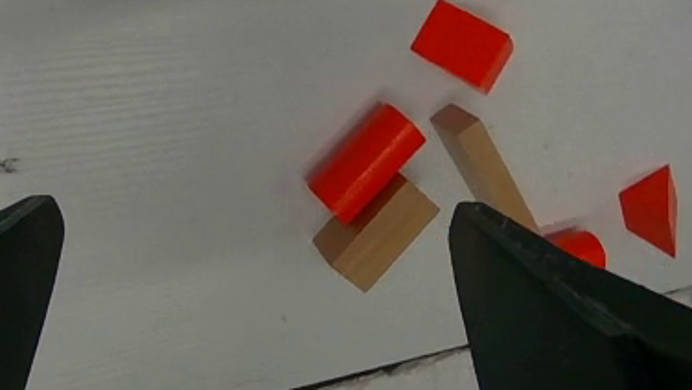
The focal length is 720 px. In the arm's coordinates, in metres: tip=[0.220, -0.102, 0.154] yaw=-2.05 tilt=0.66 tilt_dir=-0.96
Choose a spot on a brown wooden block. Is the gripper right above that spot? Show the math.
Brown wooden block: pixel (359, 251)
Going straight down, the gripper lands at: (143, 70)
Error right in the picture ≈ 0.084 m
Error up in the picture ≈ -0.079 m
Picture right, in the arm's axes = (cos(yaw), sin(yaw)) = (cos(-2.05), sin(-2.05)) = (-0.461, -0.887)
Picture up, in the arm's axes = (-sin(yaw), cos(yaw)) = (0.887, -0.461)
Move = error right × picture right + error up × picture up = 0.084 × (-0.461, -0.887) + (-0.079) × (0.887, -0.461) = (-0.109, -0.038) m
New position = tip + move = (0.220, -0.102) + (-0.109, -0.038) = (0.111, -0.140) m
Distance to move = √((-0.109)² + (-0.038)²) = 0.115 m
Lined up (within 0.02 m)? 0.115 ≥ 0.02, so no
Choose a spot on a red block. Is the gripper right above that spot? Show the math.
Red block: pixel (356, 172)
Going straight down, the gripper lands at: (143, 70)
Error right in the picture ≈ 0.083 m
Error up in the picture ≈ -0.046 m
Picture right, in the arm's axes = (cos(yaw), sin(yaw)) = (cos(-2.05), sin(-2.05)) = (-0.461, -0.887)
Picture up, in the arm's axes = (-sin(yaw), cos(yaw)) = (0.887, -0.461)
Move = error right × picture right + error up × picture up = 0.083 × (-0.461, -0.887) + (-0.046) × (0.887, -0.461) = (-0.079, -0.052) m
New position = tip + move = (0.220, -0.102) + (-0.079, -0.052) = (0.141, -0.154) m
Distance to move = √((-0.079)² + (-0.052)²) = 0.095 m
Lined up (within 0.02 m)? 0.095 ≥ 0.02, so no
